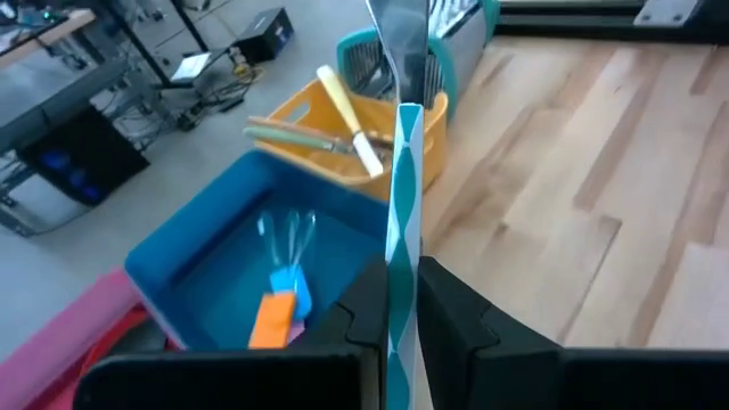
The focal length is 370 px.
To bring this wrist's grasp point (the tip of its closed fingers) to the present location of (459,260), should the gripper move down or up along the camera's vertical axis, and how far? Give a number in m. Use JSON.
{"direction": "down", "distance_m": 0.027}

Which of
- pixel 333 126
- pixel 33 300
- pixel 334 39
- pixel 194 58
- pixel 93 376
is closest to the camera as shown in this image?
pixel 93 376

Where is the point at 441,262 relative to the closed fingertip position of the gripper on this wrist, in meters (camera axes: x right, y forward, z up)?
(0.057, 0.226, -0.030)

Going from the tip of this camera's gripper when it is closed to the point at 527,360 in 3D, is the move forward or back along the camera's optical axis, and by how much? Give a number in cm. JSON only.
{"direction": "back", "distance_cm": 6.6}

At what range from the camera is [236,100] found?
2.75 meters

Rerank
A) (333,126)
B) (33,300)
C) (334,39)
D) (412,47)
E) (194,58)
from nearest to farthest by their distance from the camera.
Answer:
(412,47) < (333,126) < (33,300) < (334,39) < (194,58)

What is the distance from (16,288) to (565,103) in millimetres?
2782

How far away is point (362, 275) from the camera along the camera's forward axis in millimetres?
91

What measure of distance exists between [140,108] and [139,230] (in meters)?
1.27

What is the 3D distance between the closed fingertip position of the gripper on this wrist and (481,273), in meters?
0.23

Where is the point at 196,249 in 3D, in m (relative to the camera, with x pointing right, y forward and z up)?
(-0.197, 0.422, -0.048)

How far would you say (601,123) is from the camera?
0.39 m

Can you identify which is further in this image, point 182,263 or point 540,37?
point 540,37

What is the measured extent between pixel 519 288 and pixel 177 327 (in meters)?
0.29

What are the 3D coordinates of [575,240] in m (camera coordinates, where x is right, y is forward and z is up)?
(0.175, 0.309, -0.027)

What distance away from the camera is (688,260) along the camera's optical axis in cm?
27.2

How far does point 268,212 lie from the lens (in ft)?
1.47

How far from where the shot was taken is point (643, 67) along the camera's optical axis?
1.384ft

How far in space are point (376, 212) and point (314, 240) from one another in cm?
9.8

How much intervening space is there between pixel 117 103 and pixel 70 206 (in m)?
0.78

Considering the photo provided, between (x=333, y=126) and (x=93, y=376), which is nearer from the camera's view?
(x=93, y=376)

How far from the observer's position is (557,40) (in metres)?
0.51

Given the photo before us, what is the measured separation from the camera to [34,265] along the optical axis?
2148mm

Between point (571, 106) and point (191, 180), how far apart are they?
2.27 m

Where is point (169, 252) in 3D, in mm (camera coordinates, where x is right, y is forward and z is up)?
(-216, 400, -48)

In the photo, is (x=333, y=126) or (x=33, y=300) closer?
(x=333, y=126)

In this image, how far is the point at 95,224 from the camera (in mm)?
2245
